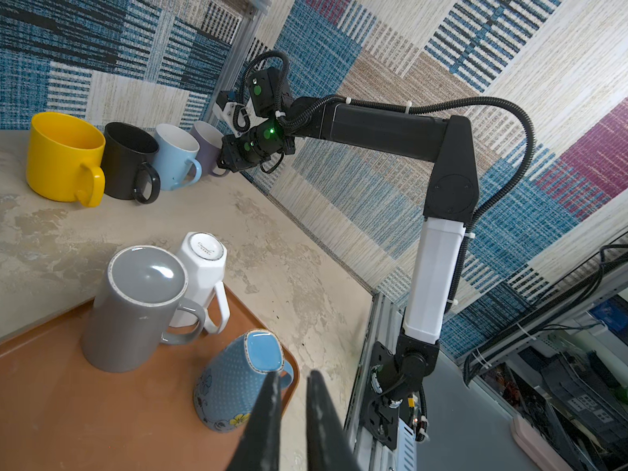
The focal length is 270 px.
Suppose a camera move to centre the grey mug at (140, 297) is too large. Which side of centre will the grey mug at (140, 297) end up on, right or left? right
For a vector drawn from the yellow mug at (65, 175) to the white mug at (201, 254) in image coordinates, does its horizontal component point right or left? right
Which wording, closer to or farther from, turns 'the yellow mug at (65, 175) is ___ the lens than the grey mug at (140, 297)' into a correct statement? farther from
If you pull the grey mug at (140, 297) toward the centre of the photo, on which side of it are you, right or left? right
